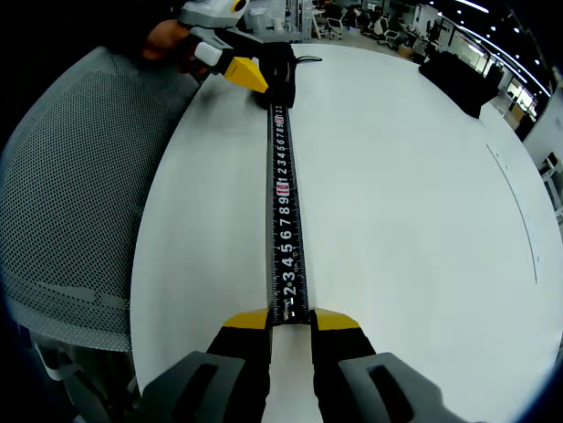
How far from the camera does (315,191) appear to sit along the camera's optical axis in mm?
170

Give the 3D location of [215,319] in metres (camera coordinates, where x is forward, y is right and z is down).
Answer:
(0.124, -0.050, 0.081)

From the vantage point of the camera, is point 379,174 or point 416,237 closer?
point 416,237

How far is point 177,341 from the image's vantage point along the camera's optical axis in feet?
0.374

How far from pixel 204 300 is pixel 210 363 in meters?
0.088

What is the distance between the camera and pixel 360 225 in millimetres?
153

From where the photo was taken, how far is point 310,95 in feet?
0.819

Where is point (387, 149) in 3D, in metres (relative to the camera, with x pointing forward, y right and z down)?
(0.194, 0.123, -0.074)

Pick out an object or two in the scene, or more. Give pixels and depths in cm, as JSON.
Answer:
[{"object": "case", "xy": [279, 75], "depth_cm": 19.3}]

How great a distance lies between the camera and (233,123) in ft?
0.737

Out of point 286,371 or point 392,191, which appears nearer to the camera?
point 286,371

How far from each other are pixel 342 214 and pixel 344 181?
1.39 inches

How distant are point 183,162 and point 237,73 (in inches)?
4.52

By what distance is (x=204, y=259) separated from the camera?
0.480ft

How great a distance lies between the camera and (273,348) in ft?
0.369

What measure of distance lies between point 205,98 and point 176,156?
0.462ft

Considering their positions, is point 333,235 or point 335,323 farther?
point 333,235

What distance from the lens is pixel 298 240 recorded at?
137mm
